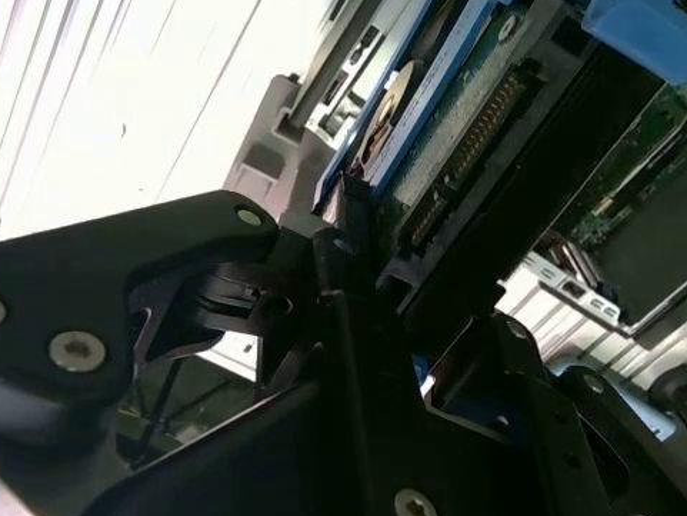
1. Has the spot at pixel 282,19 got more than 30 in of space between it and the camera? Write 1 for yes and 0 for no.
0
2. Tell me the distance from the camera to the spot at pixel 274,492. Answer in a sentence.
The spot at pixel 274,492 sits 2.7 in from the camera.
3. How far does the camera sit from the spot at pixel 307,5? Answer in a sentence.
The spot at pixel 307,5 is at a depth of 20.0 in.
